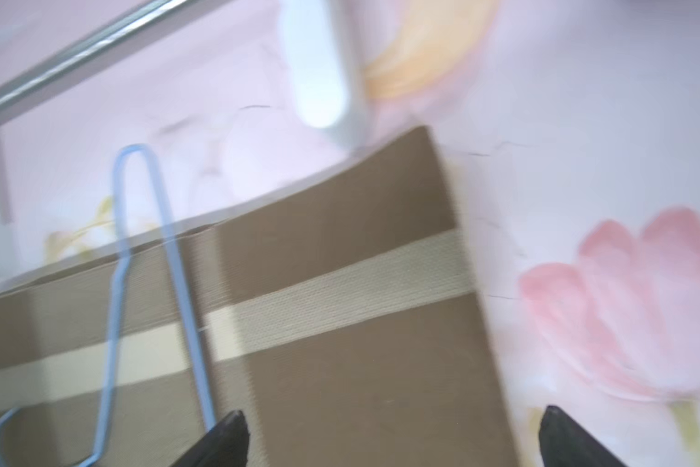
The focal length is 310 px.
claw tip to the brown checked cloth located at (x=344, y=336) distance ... 101 mm.
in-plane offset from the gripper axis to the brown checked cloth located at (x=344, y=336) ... 30 mm to the left and 42 mm down.
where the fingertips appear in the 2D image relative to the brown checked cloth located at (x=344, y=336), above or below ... Below.
